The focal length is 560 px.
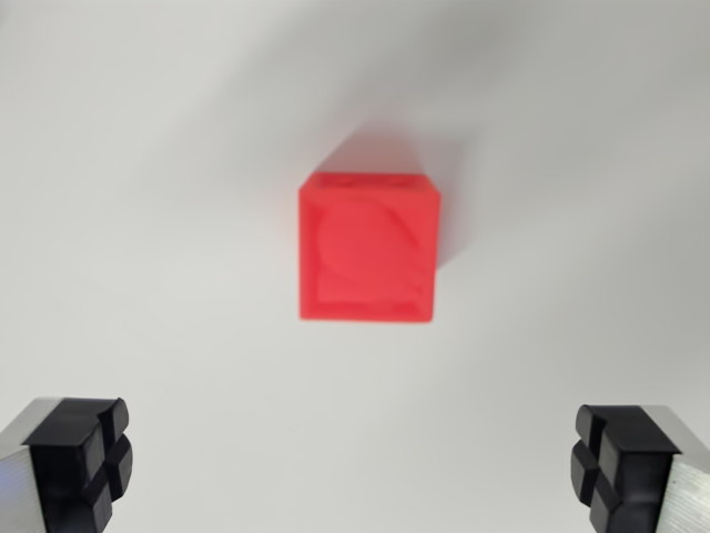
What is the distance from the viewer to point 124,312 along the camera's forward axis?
28.1cm

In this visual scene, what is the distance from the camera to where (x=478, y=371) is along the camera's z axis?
290mm

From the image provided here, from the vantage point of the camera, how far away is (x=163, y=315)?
281mm

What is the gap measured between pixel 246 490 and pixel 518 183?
218 millimetres

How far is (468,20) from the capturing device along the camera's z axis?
0.781ft

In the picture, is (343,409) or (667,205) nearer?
(667,205)

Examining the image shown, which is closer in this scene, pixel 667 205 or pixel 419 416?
pixel 667 205

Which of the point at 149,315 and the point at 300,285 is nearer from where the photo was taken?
the point at 300,285

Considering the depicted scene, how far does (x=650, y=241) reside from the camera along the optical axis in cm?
26.8

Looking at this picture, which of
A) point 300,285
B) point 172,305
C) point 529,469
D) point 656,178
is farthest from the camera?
point 529,469

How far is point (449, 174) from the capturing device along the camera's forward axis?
0.258m

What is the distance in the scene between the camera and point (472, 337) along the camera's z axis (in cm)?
28.4

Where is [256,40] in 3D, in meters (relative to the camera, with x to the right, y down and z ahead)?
(-0.046, -0.097, 0.241)

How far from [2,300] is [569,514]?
32.0 cm

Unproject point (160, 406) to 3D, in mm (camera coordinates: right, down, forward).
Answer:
(-107, 73, 297)

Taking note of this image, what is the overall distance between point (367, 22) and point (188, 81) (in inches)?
3.22

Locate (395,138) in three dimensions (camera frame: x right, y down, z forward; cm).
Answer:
(1.4, -5.9, 25.3)

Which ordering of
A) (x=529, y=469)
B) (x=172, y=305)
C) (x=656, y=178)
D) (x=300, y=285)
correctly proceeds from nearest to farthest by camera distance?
(x=300, y=285) < (x=656, y=178) < (x=172, y=305) < (x=529, y=469)

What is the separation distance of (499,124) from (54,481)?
0.218 metres

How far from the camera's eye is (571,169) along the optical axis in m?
0.257

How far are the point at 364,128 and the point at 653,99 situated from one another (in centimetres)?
12.7

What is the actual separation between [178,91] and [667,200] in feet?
0.745

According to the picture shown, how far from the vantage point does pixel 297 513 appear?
31.8 centimetres
